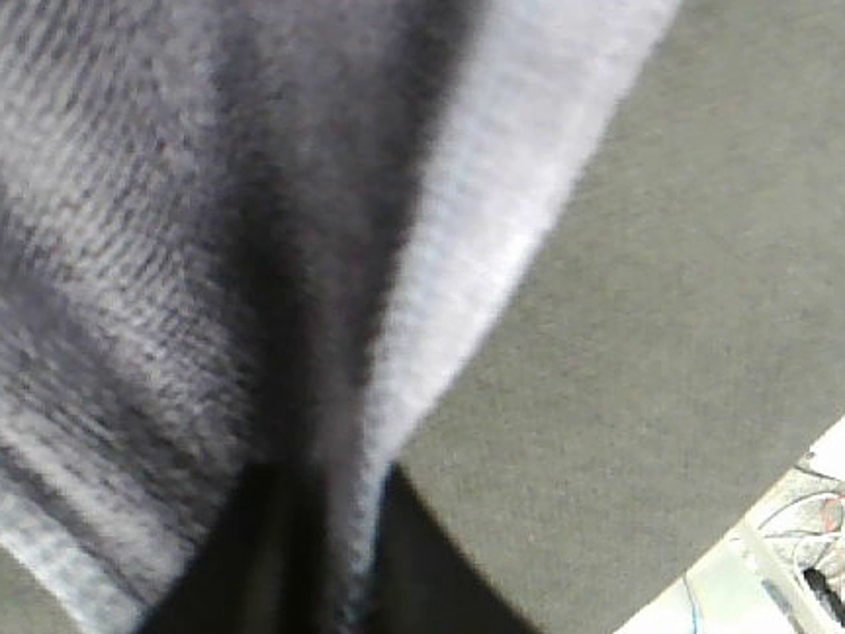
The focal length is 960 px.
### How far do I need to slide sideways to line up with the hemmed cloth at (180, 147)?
left 1.5 cm

